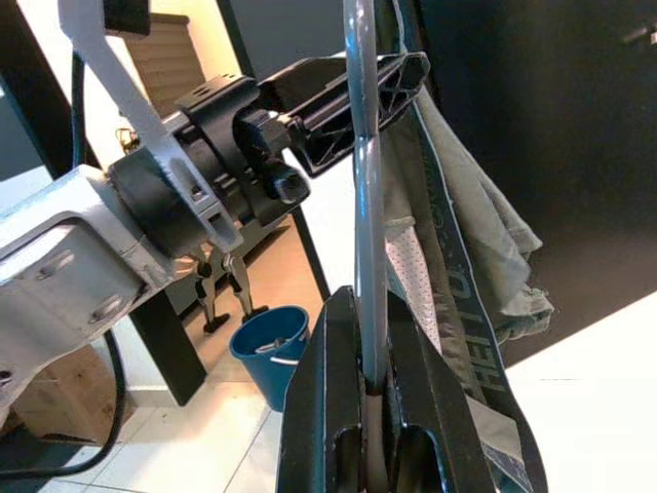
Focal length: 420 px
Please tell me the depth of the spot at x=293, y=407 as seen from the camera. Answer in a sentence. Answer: By my estimate, the spot at x=293, y=407 is 7.0 centimeters from the camera.
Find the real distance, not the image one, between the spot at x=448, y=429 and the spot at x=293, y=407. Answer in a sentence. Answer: The real-world distance between the spot at x=448, y=429 and the spot at x=293, y=407 is approximately 2.6 centimeters.
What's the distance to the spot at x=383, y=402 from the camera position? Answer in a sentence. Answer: Along the camera's viewing axis, the spot at x=383, y=402 is 7.2 centimeters out.
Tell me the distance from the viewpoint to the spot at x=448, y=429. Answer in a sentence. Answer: From the viewpoint of this photo, the spot at x=448, y=429 is 6.5 centimeters away.
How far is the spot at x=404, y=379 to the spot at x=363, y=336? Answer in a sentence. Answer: The 3D distance between the spot at x=404, y=379 and the spot at x=363, y=336 comes to 1.0 centimeters.
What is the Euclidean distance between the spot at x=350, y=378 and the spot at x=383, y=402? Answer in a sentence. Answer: Taking depth into account, the spot at x=350, y=378 and the spot at x=383, y=402 are 0.7 centimeters apart.
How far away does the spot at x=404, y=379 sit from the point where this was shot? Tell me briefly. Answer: The depth of the spot at x=404, y=379 is 7.1 centimeters.
